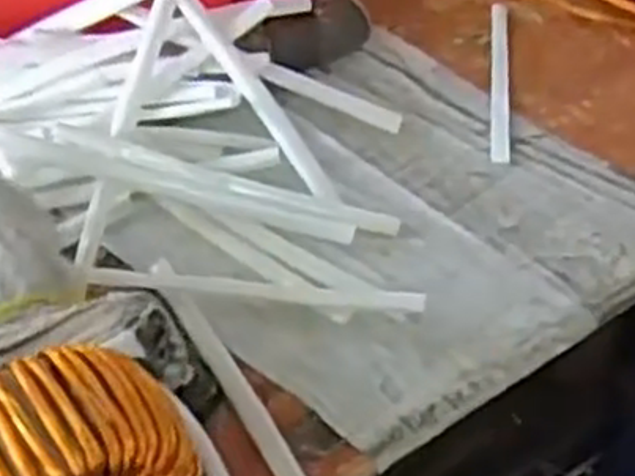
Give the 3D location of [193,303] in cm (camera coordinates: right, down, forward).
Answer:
(-5.7, 3.0, 49.5)

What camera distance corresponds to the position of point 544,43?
0.60m

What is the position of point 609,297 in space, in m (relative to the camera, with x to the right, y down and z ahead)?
(0.136, 0.027, 0.489)

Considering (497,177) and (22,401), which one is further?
(497,177)

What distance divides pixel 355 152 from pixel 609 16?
18.4 centimetres

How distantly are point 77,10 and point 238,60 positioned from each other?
9.1cm

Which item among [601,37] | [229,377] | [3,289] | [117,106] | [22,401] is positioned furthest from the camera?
[601,37]

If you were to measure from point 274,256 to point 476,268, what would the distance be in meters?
0.10

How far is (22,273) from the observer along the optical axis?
1.203ft

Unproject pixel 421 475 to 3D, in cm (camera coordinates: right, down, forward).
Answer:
(13.4, 30.7, 136.3)

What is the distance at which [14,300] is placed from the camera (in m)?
0.36

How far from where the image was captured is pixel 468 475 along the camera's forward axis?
4.397ft

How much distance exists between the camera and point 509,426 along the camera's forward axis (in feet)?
4.28

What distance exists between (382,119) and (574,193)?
105mm

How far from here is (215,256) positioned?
1.673ft

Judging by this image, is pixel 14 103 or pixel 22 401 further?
pixel 14 103

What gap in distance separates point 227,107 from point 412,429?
181mm

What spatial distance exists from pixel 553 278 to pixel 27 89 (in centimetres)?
27.3

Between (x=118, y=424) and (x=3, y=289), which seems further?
(x=3, y=289)

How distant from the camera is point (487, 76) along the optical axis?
1.915 feet

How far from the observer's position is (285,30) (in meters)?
0.57

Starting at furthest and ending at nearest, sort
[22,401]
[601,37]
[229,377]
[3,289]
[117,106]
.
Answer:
1. [601,37]
2. [117,106]
3. [229,377]
4. [3,289]
5. [22,401]

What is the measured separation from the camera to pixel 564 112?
0.56 m
